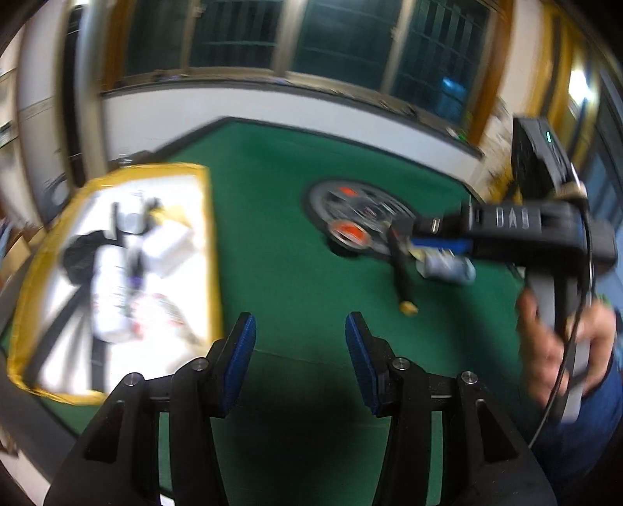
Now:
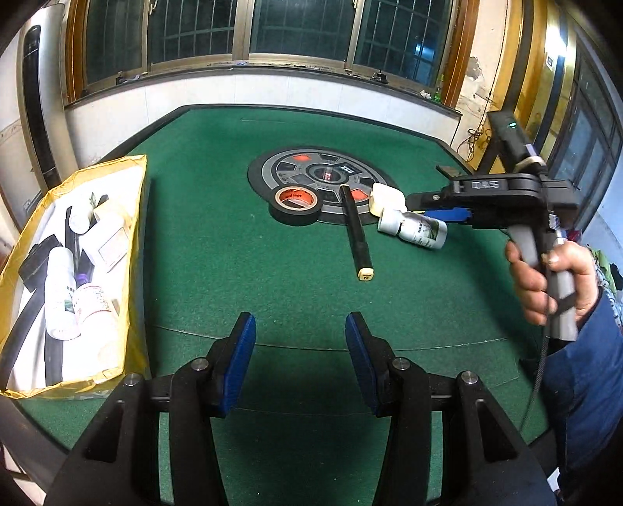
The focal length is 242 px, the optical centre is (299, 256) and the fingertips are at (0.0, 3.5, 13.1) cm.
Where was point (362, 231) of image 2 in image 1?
[406, 272]
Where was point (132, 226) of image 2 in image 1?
[196, 237]
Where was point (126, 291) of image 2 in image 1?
[205, 307]
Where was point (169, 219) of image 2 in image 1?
[225, 235]
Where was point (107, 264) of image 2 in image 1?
[163, 269]
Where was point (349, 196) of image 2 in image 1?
[393, 236]
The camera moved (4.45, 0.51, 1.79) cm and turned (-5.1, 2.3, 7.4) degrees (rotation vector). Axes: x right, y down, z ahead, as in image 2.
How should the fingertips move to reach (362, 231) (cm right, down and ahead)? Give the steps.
In image 1: (406, 272)
Lens distortion: too large to triangulate
Depth ~ 24.1 cm
Right of the camera ~ 6.5 cm
Down from the camera ~ -2.5 cm
From the fingertips = (right, down, depth) - fingertips = (6.5, -2.5, 24.1) - (0.0, 3.5, 13.1) = (6.5, -6.0, 11.0) cm
Would the fingertips close on that exact spot? no
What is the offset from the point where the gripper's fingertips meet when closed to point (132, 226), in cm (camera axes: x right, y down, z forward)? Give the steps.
In image 1: (196, 237)
Lens distortion: too large to triangulate
Depth ~ 15.7 cm
Right of the camera ~ -13.3 cm
Down from the camera ~ -2.3 cm
From the fingertips = (right, down, depth) - fingertips = (-13.3, -2.3, 15.7) - (0.0, 3.5, 13.1) = (-13.3, -5.8, 2.6) cm
Would the fingertips close on that exact spot? no
